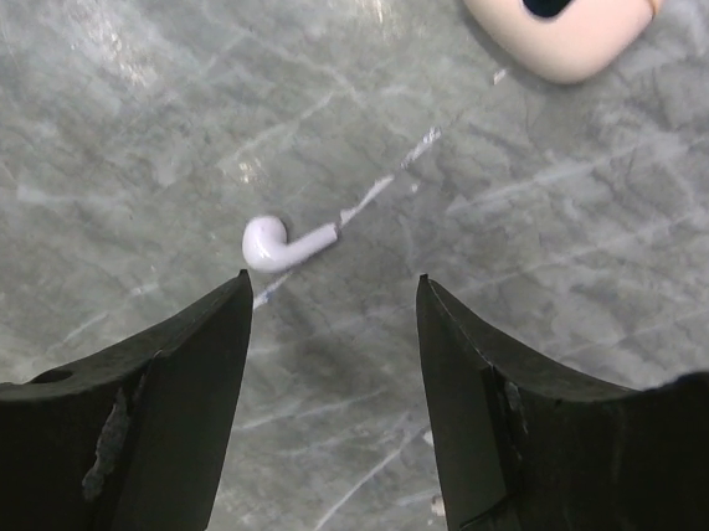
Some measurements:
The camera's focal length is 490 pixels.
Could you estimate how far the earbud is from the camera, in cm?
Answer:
It's about 15.9 cm away.
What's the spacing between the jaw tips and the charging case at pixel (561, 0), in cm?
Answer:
10.2 cm from the fingertips.
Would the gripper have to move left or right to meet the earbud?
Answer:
From what I can see, left.
